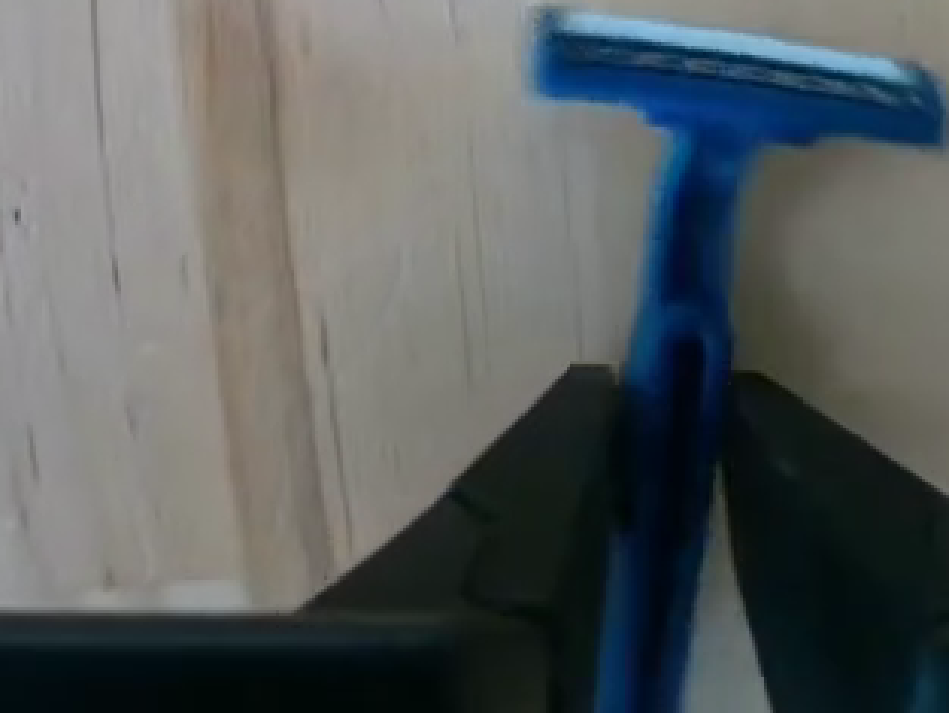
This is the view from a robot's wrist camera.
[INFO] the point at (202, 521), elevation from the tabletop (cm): 0.0
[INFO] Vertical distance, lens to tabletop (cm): 9.5
